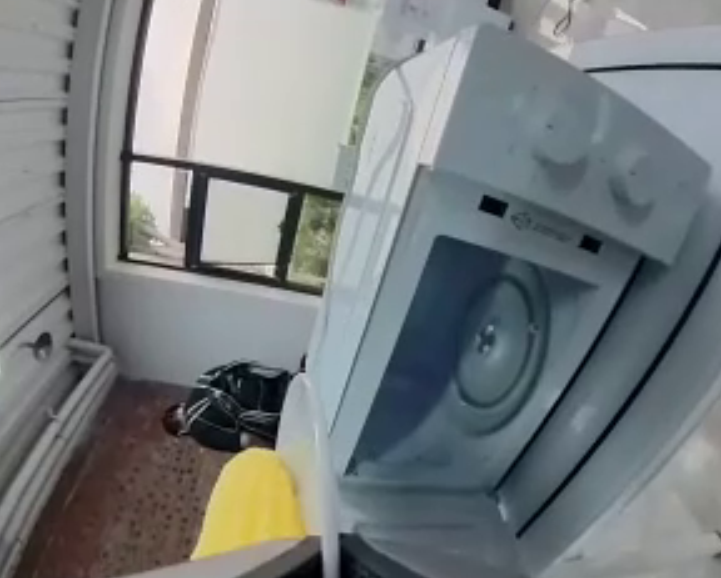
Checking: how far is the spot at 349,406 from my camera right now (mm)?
351 mm.
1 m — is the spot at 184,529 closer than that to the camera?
No.
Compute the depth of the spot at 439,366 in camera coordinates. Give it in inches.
23.1 in.
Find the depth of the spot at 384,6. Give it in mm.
2177 mm.
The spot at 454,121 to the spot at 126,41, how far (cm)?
335.2 cm.
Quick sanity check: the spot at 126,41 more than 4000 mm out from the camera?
No.
